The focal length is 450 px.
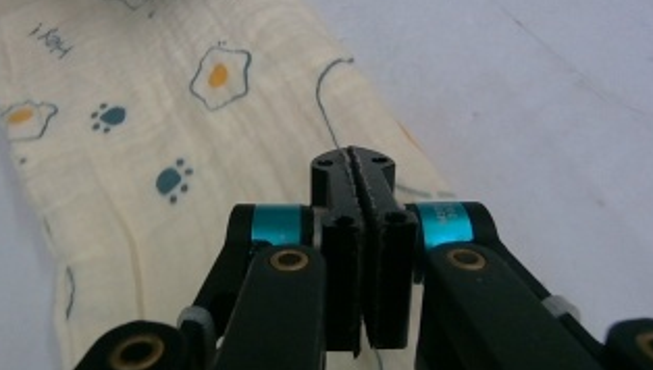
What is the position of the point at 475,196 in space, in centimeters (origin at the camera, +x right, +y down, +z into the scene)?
(5.0, 0.4, 15.6)

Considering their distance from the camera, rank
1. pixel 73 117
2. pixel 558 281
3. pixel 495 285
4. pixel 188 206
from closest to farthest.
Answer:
pixel 495 285, pixel 558 281, pixel 188 206, pixel 73 117

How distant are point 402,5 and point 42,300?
0.616 ft

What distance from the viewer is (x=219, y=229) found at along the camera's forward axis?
16.1 centimetres

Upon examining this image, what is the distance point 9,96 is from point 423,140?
19.3 cm

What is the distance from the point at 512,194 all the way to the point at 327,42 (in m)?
0.099

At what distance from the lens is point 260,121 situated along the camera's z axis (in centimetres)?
18.1

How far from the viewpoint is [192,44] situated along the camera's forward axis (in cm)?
20.6

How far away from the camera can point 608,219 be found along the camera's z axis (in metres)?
0.148

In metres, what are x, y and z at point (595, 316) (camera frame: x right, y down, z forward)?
(0.077, 0.038, 0.135)

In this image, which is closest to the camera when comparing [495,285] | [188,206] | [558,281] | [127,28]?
[495,285]

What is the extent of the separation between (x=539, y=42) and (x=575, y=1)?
2.9 centimetres

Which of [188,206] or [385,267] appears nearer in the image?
[385,267]

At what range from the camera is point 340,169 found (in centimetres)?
10.2

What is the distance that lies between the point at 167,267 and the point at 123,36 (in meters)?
0.126

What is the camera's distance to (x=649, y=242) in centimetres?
14.3

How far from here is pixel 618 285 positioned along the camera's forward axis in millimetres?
139

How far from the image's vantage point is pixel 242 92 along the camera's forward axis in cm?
18.9

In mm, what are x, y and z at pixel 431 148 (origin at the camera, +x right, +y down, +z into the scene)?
(38, -13, 167)

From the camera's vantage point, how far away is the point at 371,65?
188mm

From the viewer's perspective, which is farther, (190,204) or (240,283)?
(190,204)

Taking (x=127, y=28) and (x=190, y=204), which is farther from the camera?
(x=127, y=28)

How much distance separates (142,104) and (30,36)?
0.301ft
